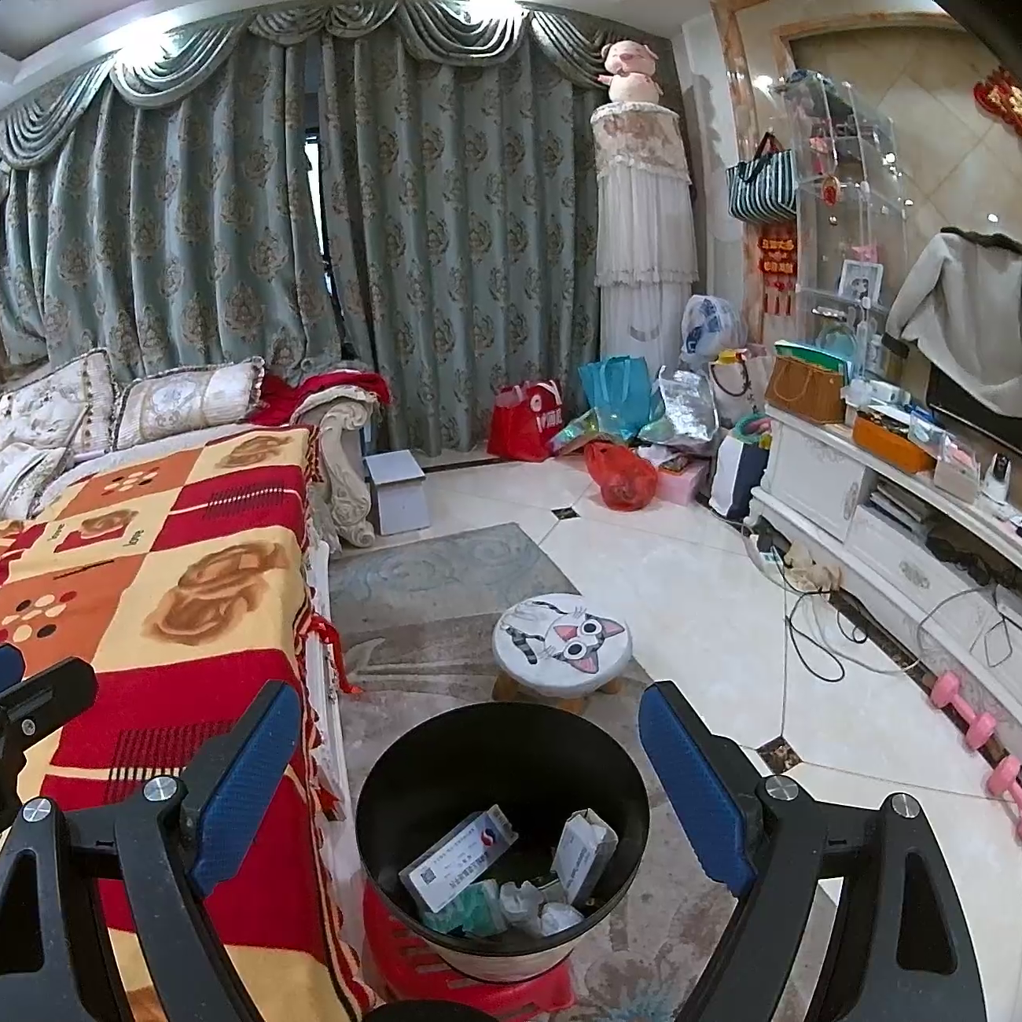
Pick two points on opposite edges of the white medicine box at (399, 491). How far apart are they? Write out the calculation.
Real size ≈ 16.9 cm
Endpoints: (373, 495), (423, 488)
Apparent size = √((423 - 373)² + (495 - 488)²) = 50 px
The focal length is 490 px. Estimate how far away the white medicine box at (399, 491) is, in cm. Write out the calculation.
Distance from the camera = focal length · real size / apparent size = 490 · 16.9 / 50 = 165.6 cm
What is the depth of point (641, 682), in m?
0.993
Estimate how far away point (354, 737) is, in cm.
91.1
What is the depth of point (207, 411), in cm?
148.1
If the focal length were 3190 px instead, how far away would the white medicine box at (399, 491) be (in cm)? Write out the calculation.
Distance from the camera = focal length · real size / apparent size = 3190 · 16.9 / 50 = 1078.2 cm
